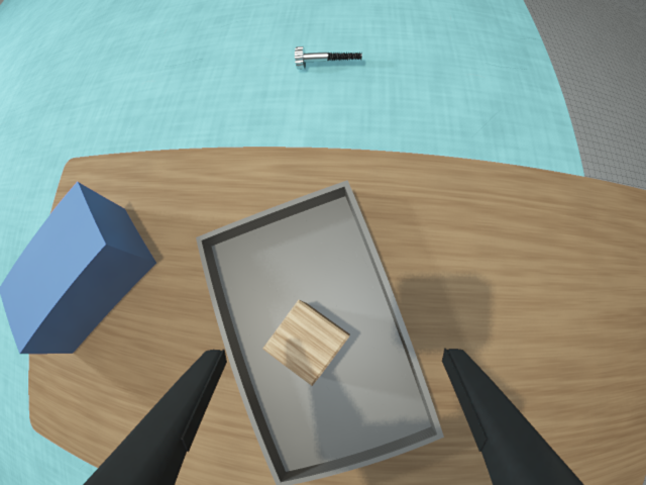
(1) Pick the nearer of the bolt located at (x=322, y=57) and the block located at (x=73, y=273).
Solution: Comparing the bolt located at (x=322, y=57) with the block located at (x=73, y=273), the nearer to the camera is the block.
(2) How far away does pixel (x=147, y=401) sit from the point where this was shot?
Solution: The estimated depth of pixel (x=147, y=401) from the camera is 18.8 centimetres.
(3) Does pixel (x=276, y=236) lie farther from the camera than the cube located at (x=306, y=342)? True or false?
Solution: true
